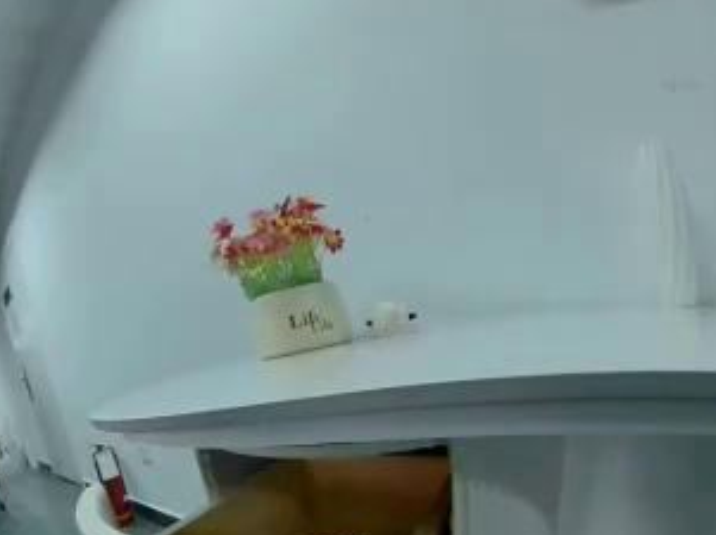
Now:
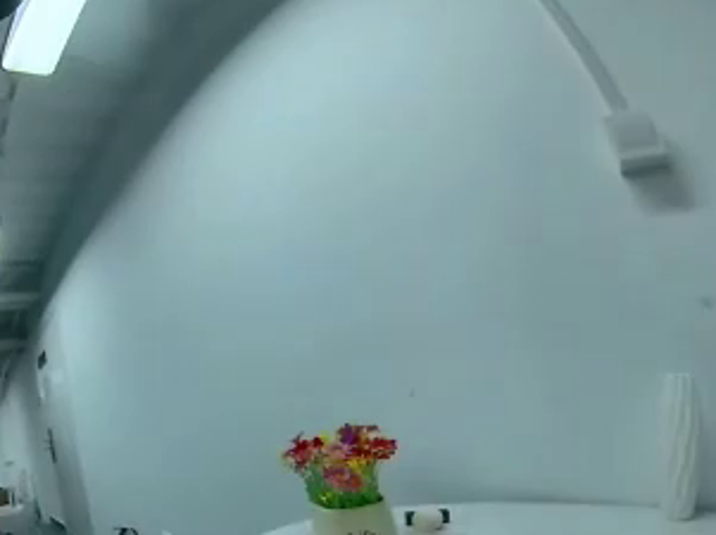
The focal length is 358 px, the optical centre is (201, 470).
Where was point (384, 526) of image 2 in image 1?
[332, 310]
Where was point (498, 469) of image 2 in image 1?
[471, 283]
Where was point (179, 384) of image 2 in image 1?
[136, 276]
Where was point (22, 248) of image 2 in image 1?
out of view
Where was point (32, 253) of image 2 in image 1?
out of view
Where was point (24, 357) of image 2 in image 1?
out of view
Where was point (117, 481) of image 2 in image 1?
[91, 401]
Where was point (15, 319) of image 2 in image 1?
out of view
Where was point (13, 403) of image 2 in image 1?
out of view
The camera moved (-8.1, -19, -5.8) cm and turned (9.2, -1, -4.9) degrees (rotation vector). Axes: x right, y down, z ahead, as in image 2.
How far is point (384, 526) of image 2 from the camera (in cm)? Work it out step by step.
In image 1: (332, 310)
Lens distortion: too large to triangulate
Estimated depth ≈ 46.7 cm
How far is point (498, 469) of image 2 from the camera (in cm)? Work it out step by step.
In image 1: (471, 283)
Lens distortion: too large to triangulate
Estimated depth ≈ 56.3 cm
